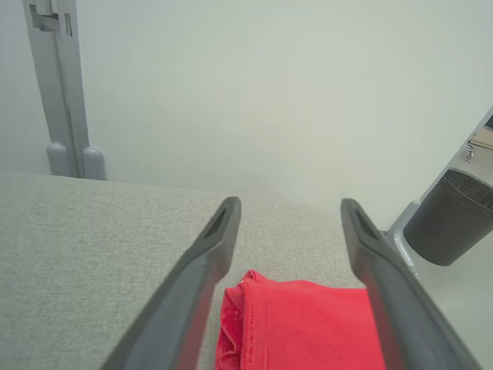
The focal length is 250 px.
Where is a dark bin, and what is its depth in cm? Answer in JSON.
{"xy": [465, 207], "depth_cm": 83.7}
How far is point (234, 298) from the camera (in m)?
0.208
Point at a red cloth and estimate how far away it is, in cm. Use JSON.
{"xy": [296, 324], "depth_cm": 21.3}
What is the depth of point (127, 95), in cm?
50.2
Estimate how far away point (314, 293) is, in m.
0.249
